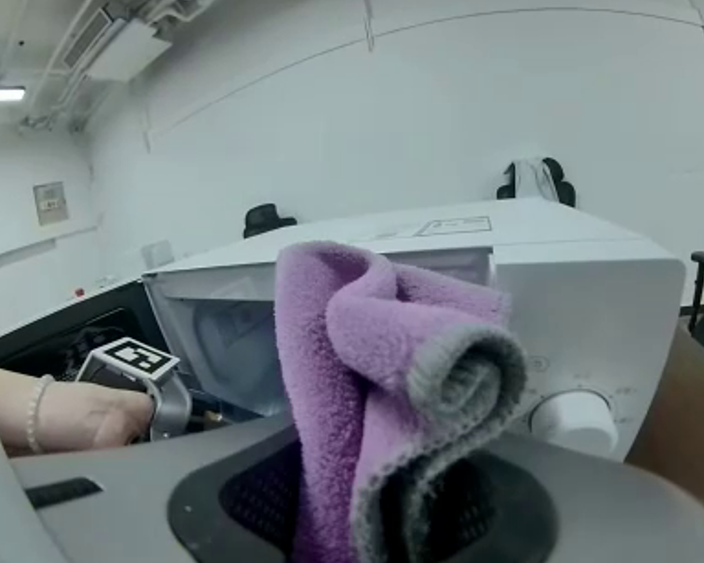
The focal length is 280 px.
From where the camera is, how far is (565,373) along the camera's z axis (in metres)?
0.096

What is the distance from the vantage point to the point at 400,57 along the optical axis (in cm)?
153.2

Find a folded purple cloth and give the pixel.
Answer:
(373,398)

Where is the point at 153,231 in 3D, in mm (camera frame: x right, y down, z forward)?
(-2329, -563, 2872)

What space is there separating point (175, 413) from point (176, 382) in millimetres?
34

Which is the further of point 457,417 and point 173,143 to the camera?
point 173,143

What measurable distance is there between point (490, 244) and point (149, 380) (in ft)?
0.870

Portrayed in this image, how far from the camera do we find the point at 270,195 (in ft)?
7.189

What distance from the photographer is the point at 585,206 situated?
1.406 m

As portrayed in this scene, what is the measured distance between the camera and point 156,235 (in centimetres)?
286.0

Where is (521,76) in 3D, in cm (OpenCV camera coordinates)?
(104.1, -128.9, 130.9)

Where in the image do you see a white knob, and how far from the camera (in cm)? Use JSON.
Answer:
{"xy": [578, 420], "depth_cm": 8.6}

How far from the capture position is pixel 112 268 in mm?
3355

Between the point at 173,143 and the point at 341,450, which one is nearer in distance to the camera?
the point at 341,450

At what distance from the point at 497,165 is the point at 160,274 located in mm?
1851

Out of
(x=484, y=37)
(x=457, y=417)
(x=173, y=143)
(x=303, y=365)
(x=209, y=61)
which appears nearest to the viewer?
(x=457, y=417)

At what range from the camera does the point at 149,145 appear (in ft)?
8.327

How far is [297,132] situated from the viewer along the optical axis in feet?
6.390

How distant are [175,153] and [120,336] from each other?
3.000 meters
